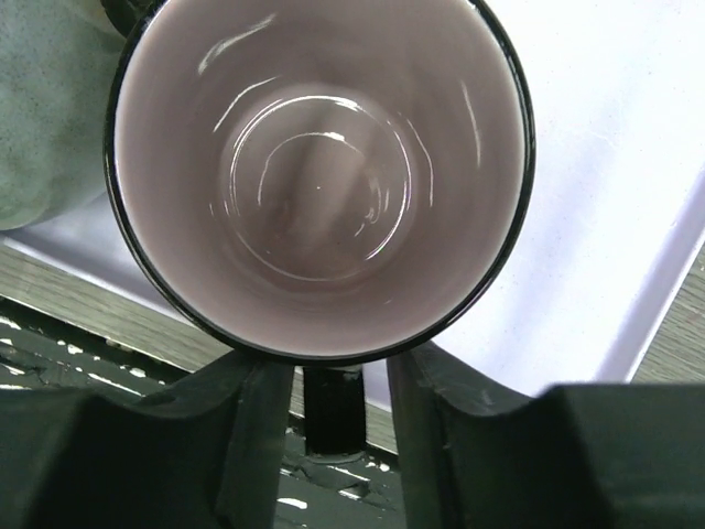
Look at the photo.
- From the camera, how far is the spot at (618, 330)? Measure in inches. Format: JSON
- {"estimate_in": 7.5}
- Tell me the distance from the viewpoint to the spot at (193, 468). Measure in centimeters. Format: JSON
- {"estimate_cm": 5.5}
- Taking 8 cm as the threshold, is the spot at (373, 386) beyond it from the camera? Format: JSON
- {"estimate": true}
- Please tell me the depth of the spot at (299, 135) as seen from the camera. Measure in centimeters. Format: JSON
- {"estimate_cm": 13.7}
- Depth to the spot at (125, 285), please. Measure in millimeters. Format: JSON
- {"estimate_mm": 171}
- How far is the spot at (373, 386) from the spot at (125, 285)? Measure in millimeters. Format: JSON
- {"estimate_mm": 109}
